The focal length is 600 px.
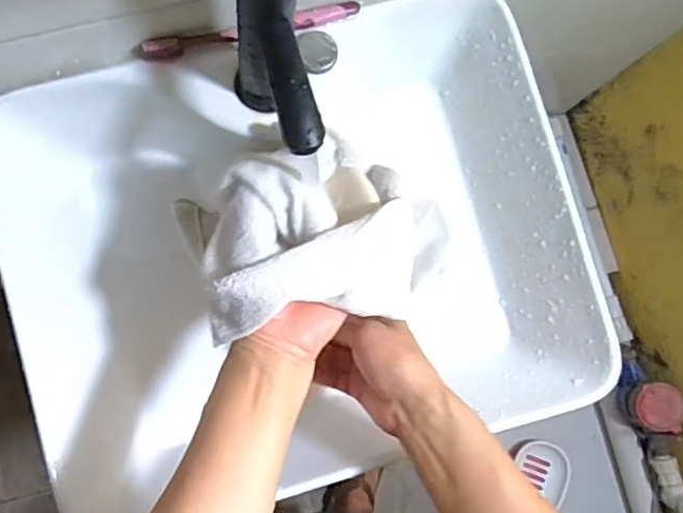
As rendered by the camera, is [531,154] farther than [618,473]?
No

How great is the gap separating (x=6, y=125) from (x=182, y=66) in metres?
0.150

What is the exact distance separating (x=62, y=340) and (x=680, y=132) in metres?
0.908

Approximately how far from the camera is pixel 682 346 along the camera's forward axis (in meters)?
1.040

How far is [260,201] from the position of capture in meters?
0.418

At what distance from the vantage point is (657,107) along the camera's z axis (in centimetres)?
97.4

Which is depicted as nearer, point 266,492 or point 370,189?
point 266,492

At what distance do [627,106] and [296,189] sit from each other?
840mm

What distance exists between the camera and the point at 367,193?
1.448 ft

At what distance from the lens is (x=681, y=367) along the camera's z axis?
1.053 meters

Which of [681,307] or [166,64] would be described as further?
[681,307]

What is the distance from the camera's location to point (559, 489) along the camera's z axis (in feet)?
3.845

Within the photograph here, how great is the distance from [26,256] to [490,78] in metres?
0.438

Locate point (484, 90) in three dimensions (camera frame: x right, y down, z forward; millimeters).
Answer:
(133, -156, 570)

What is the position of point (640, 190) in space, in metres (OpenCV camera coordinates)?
(0.520, -0.116, 1.074)

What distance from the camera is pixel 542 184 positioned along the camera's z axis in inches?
21.29

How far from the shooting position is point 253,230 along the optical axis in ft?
1.342

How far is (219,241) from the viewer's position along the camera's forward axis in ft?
1.395

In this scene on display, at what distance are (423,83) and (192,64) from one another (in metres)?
0.240

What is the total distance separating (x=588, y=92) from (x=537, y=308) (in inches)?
27.57

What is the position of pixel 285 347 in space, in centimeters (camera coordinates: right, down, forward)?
(-3.8, 6.1, 40.0)

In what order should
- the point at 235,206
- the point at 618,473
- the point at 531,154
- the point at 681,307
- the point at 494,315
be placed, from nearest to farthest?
the point at 235,206
the point at 531,154
the point at 494,315
the point at 681,307
the point at 618,473

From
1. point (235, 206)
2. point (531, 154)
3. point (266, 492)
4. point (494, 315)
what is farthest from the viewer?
point (494, 315)
